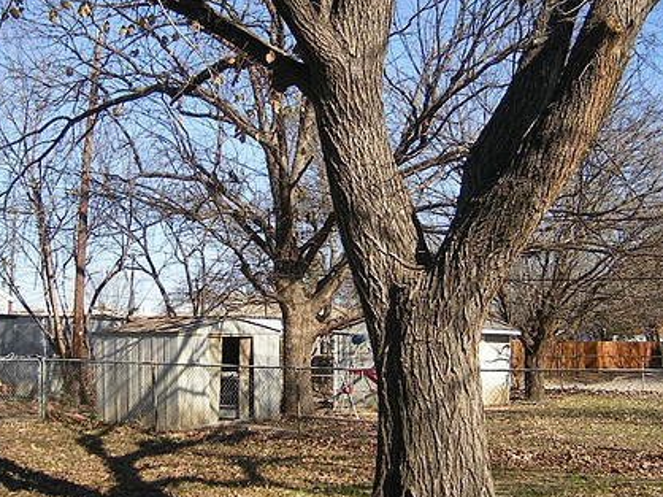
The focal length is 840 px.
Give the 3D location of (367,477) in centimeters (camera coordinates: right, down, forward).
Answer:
(49, 315, 1161)

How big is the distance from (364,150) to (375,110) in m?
0.33

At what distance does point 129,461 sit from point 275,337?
299 inches

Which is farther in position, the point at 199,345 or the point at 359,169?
the point at 199,345

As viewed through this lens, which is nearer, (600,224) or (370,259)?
(370,259)

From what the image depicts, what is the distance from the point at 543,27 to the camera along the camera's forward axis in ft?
22.5

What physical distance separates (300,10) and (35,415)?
14387 mm

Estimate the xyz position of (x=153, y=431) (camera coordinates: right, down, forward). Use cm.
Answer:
(-364, 372, 1705)

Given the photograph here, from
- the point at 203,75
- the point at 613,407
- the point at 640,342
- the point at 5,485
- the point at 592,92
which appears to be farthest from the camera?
the point at 640,342

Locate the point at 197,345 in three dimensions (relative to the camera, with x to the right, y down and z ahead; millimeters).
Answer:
(-2908, 2098, 18160)

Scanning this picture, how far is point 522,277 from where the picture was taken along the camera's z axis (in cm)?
2551

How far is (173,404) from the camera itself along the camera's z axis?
17393mm

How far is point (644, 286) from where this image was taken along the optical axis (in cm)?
2518

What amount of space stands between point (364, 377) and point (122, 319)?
8.46 metres

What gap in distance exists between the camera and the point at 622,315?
27996 millimetres

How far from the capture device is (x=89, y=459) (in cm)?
1350

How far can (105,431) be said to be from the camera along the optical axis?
55.1 feet

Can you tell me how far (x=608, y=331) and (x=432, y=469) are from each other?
37.9m

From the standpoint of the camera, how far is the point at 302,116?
1682cm

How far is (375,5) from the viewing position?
6538 mm

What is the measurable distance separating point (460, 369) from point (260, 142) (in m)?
10.2

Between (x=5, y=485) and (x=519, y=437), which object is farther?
(x=519, y=437)

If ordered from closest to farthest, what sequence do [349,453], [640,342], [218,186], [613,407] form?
1. [349,453]
2. [218,186]
3. [613,407]
4. [640,342]
